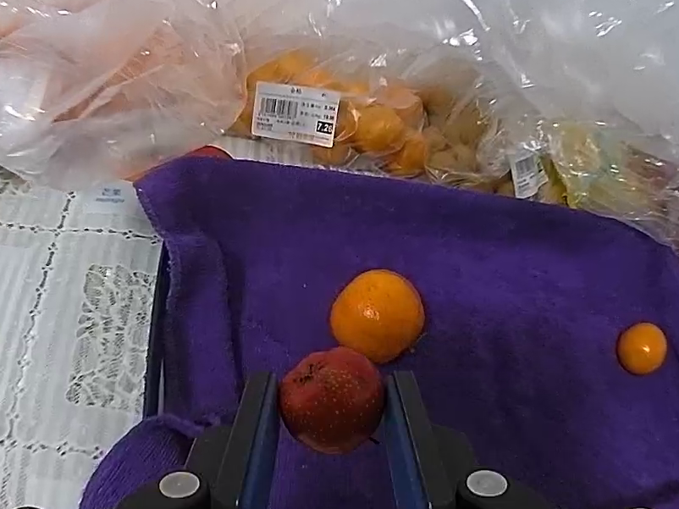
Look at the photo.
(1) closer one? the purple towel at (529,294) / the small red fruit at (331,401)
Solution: The small red fruit
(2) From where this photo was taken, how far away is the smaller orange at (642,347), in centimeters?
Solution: 26.5cm
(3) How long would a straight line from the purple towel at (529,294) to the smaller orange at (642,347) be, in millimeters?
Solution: 79mm
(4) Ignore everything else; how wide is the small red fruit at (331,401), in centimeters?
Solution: 2.3cm
